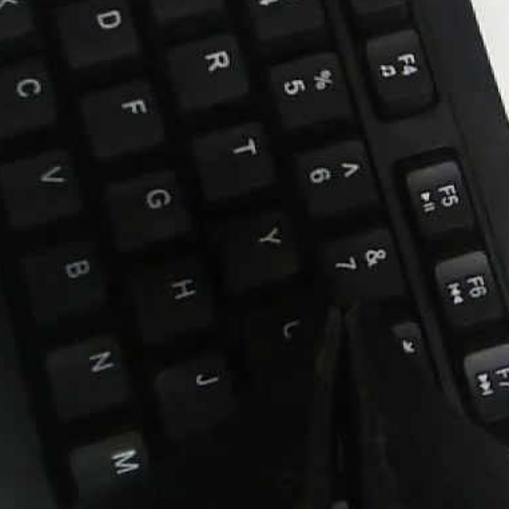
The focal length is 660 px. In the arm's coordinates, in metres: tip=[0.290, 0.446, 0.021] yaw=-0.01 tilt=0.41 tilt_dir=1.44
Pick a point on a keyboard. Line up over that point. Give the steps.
Keyboard: at (199, 103)
Spot straight below the gripper: (338, 377)
Error right in the image ≈ -0.029 m
Error up in the image ≈ 0.054 m
Image right, in the arm's axes = (cos(yaw), sin(yaw)) = (cos(-0.01), sin(-0.01)) = (1.000, -0.010)
Image up, in the arm's axes = (-sin(yaw), cos(yaw)) = (0.010, 1.000)
Move = error right × image right + error up × image up = -0.029 × (1.000, -0.010) + 0.054 × (0.010, 1.000) = (-0.028, 0.054) m
Target = tip + move = (0.290, 0.446) + (-0.028, 0.054) = (0.262, 0.500) m
Length of the move = √((-0.028)² + 0.054²) = 0.061 m
Lined up to begin with (within 0.02 m)? 0.061 ≥ 0.02, so no
